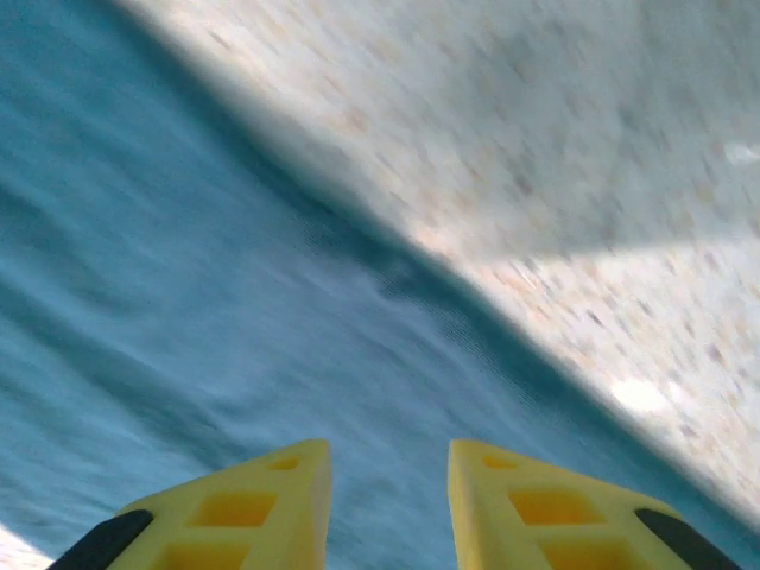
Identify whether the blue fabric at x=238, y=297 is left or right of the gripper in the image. Left
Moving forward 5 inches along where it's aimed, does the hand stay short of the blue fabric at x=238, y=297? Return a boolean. False
